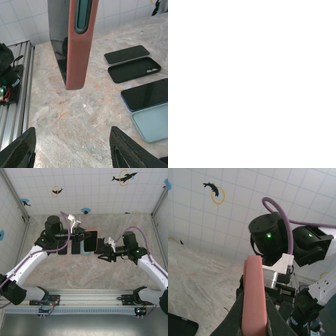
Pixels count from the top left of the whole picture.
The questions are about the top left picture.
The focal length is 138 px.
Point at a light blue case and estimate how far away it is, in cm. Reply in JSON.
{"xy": [159, 122], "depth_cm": 31.0}
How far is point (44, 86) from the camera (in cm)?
47.0
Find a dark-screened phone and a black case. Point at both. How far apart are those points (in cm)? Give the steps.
Dark-screened phone: at (126, 54), depth ≈ 48.6 cm
Black case: at (133, 70), depth ≈ 43.2 cm
Difference across the image ≈ 6.2 cm
Depth difference = 48.6 - 43.2 = 5.4 cm
Straight-line distance = √(difference across the image² + depth difference²) = √(6.2² + 5.4²) = 8.2 cm
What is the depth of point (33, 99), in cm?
43.9
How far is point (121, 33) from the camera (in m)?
0.607
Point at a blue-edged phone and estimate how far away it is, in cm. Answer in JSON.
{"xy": [151, 92], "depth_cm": 36.0}
